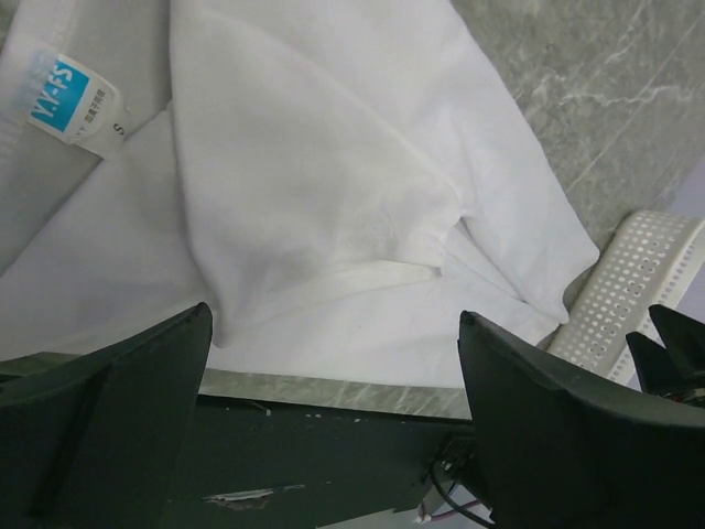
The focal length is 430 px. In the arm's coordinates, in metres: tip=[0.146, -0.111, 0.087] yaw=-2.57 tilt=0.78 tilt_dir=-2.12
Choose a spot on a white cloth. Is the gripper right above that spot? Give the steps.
White cloth: at (346, 131)
Where the gripper would land: (221, 230)
Gap right in the image ≈ 0.075 m
Gap up in the image ≈ 0.034 m
Image right, in the arm's axes = (cos(yaw), sin(yaw)) = (cos(-2.57), sin(-2.57)) = (-0.841, -0.541)
Image up, in the arm's axes = (-sin(yaw), cos(yaw)) = (0.541, -0.841)
Move = gap right * image right + gap up * image up = 0.075 * (-0.841, -0.541) + 0.034 * (0.541, -0.841) = (-0.045, -0.069) m
Target = tip + move = (0.146, -0.111) + (-0.045, -0.069) = (0.101, -0.180) m
Distance to move = sqrt((-0.045)^2 + (-0.069)^2) = 0.082 m
Lined up (within 0.02 m)? 0.082 >= 0.02, so no
